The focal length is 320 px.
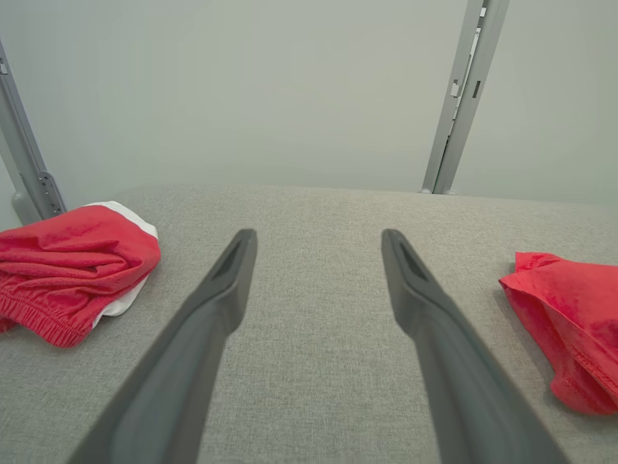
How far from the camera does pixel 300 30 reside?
0.604 metres

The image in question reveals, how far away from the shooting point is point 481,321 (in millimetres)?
266

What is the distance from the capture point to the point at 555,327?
222 millimetres

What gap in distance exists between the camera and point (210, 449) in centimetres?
18.6

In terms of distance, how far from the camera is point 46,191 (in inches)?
31.95

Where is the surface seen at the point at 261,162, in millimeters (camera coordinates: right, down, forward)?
(-114, -170, 761)

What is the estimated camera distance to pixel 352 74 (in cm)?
64.6

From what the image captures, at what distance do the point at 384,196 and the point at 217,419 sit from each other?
1.204 ft

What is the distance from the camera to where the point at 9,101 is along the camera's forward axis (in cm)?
67.5

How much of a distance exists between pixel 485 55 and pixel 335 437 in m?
0.734

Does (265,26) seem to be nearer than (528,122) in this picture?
Yes

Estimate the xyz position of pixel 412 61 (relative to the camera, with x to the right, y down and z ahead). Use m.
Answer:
(0.215, -0.351, 0.630)

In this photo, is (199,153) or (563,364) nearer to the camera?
(563,364)

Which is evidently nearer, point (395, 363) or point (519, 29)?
point (395, 363)

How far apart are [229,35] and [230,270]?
68.0 centimetres

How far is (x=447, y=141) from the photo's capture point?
28.74 inches

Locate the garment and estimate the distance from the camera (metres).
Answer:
(608,321), 0.198 metres

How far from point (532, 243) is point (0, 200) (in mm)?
950
